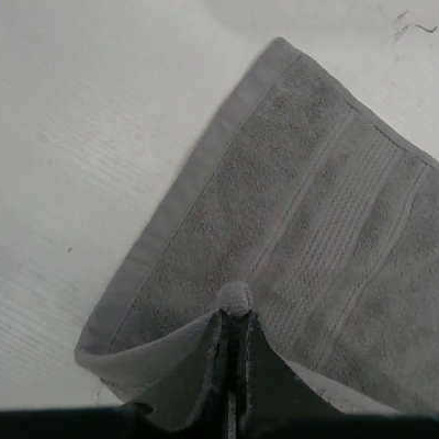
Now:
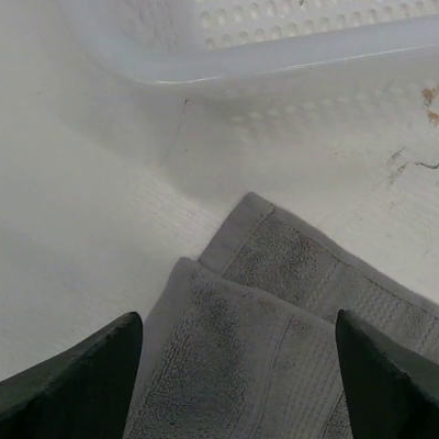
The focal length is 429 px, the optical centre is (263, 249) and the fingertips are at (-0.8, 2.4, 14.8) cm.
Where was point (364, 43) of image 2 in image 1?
out of view
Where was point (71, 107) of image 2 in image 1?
out of view
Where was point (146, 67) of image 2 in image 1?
out of view
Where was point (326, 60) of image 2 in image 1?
out of view
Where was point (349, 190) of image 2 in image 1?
[363, 43]
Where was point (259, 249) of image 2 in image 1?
[286, 90]
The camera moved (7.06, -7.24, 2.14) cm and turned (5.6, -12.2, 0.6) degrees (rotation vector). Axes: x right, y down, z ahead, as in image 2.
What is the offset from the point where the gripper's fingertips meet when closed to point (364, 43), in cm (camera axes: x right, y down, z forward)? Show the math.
Same point in image 1: out of view, so can't triangulate
Estimated depth ≈ 13.9 cm
Right of the camera = (x − centre x) × depth ÷ focal length = (364 − 263) × 13.9 ÷ 429 = 3.3 cm
Down from the camera = (y − centre y) × depth ÷ focal length = (43 − 249) × 13.9 ÷ 429 = -6.7 cm
From the fingertips = (right, down, depth) − fingertips = (3.3, -6.7, 13.9) − (-0.8, 2.4, 14.8) = (4.1, -9.1, -0.9) cm
Would closing now pinch that exact spot? no
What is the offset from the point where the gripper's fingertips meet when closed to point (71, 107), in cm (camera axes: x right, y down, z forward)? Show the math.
Same point in image 1: out of view, so can't triangulate
Estimated depth ≈ 23.8 cm
Right of the camera ≈ -10.8 cm
Down from the camera ≈ -8.0 cm
From the fingertips = (right, down, depth) − fingertips = (-10.8, -8.0, 23.8) − (-0.8, 2.4, 14.8) = (-10.0, -10.4, 9.0) cm
Would closing now pinch that exact spot? no
